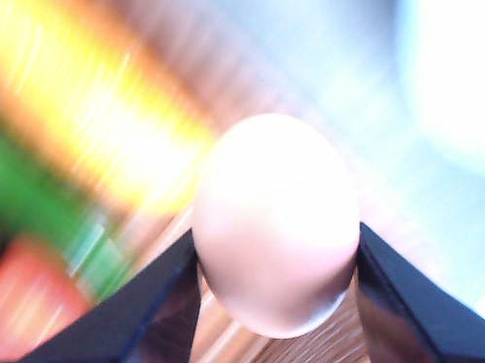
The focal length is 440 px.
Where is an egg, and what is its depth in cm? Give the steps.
Position in the image: (278, 222)
Edge pixels: (248, 328), (304, 124)
Span in the image = √((304 − 248)² + (328 − 124)²) = 212 px
Physical span ≈ 5.0 cm
Depth = focal length × physical span / span in the image = 440 × 5.0 / 212 = 10.4 cm
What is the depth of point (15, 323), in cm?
20.6
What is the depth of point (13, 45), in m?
0.181
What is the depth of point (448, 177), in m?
0.288
